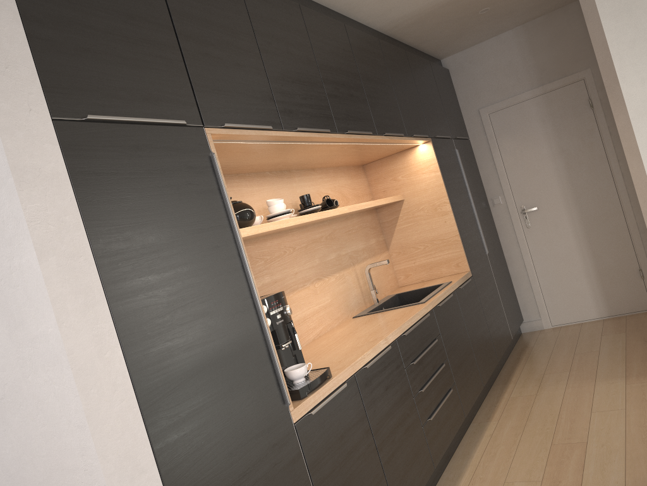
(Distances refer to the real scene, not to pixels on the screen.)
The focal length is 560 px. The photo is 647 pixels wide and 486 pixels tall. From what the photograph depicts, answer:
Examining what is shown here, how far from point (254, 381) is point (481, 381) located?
7.85 ft

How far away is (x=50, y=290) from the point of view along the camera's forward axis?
4.34ft

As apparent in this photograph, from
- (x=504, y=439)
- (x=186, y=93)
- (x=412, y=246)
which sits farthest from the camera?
(x=412, y=246)

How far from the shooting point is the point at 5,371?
4.74ft

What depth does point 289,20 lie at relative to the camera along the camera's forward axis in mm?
2728

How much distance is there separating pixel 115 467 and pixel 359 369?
130cm

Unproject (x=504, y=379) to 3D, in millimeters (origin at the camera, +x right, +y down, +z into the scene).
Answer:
(1360, 1023, 4208)

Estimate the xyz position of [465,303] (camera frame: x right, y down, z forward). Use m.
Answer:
(1.01, 0.43, 3.95)

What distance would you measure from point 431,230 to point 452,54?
1.91 meters

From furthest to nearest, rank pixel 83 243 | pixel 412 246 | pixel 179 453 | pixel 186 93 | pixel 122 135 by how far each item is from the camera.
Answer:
1. pixel 412 246
2. pixel 186 93
3. pixel 122 135
4. pixel 179 453
5. pixel 83 243

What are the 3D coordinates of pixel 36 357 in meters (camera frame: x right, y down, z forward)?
(-0.70, 0.28, 1.37)

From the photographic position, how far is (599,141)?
479cm

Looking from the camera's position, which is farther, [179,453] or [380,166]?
[380,166]

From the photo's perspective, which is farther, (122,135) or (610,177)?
(610,177)

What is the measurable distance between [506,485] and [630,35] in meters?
2.65

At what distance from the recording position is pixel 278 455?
1.86 meters

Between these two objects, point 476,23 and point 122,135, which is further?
point 476,23

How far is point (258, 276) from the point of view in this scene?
2.99 m

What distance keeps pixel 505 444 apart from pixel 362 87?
2.21 meters

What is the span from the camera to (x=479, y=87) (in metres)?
5.18

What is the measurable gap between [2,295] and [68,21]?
778 mm

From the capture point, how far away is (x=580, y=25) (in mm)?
4724

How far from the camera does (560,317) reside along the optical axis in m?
5.15
